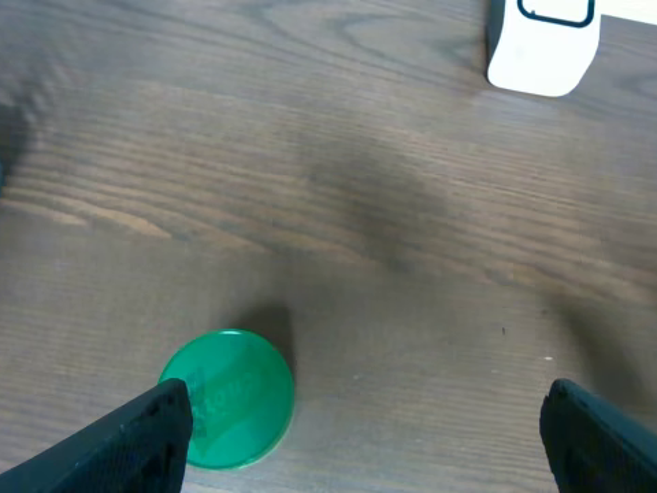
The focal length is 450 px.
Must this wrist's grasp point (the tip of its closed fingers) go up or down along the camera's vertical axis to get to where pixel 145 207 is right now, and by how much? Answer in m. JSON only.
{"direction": "up", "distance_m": 0.063}

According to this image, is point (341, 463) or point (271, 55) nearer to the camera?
point (341, 463)

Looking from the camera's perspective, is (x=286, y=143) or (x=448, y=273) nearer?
(x=448, y=273)

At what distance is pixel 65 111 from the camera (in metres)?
0.374

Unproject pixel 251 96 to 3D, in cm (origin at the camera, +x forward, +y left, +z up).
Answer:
(39.3, 6.7, 13.0)

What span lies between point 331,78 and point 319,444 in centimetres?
30.7

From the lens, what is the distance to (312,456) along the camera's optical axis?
0.924 ft

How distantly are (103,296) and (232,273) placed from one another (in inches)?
3.39

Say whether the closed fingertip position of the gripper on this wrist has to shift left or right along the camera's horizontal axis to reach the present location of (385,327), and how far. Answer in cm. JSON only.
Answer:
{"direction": "right", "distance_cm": 3.5}

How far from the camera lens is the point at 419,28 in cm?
44.4

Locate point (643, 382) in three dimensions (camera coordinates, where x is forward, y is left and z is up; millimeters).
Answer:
(312, -236, -102)

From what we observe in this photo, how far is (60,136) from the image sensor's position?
0.364 m

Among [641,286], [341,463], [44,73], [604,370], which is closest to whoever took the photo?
[341,463]

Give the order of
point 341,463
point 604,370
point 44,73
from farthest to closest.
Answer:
point 44,73, point 604,370, point 341,463

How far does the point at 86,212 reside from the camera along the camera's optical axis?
0.339 metres

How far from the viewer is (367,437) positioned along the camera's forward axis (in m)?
0.288

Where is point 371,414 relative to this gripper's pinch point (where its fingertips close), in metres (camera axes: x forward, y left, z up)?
(0.199, -0.022, -0.078)

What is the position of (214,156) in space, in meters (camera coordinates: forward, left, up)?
(0.365, 0.091, 0.072)

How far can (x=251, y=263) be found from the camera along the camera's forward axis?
13.03 inches

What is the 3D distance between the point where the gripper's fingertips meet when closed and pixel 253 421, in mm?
132

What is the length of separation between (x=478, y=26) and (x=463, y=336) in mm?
329

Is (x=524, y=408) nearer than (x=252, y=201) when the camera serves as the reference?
Yes

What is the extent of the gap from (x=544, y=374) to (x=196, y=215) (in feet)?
0.927

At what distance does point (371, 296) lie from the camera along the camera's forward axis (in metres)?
0.326

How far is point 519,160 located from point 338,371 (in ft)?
0.804

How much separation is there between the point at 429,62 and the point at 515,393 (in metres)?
0.311

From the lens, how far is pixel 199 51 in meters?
0.410
